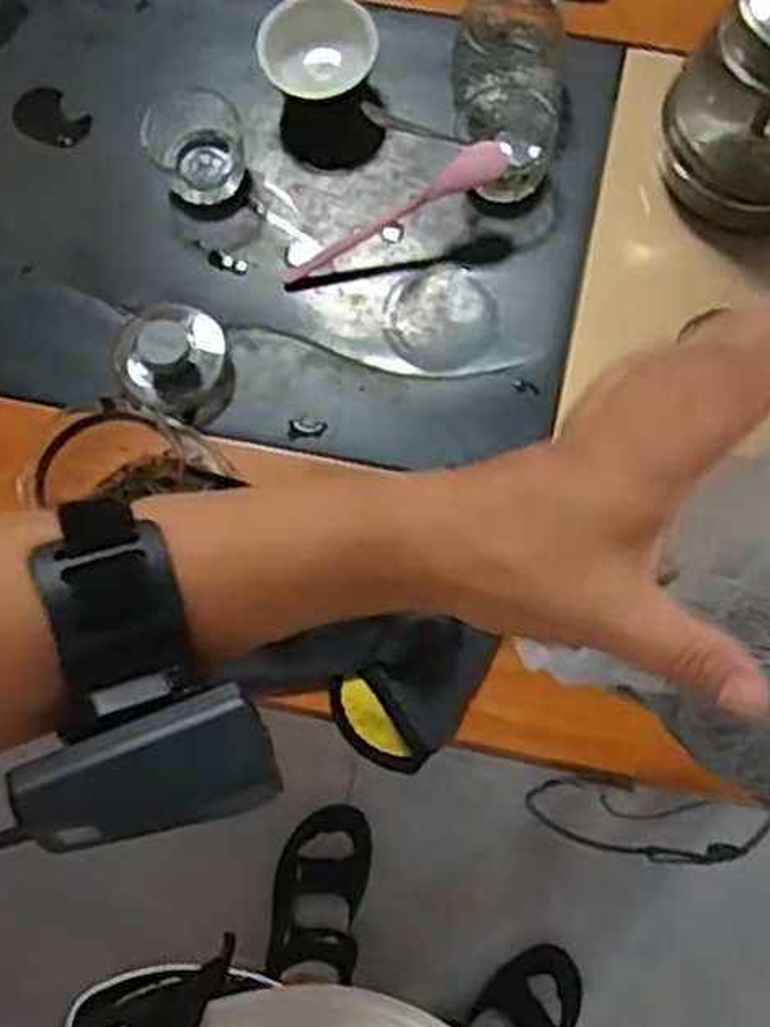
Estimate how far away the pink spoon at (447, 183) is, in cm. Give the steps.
Opposite edges: (282, 273), (509, 153)
True size across the line of sight ≈ 17.8 cm
Size in pixels = √((509 − 282)² + (273 − 153)²) = 257 px
Focal length ≈ 1010 px
Distance = focal length × true size ÷ size in pixels = 1010 × 17.8 ÷ 257 = 70.0 cm
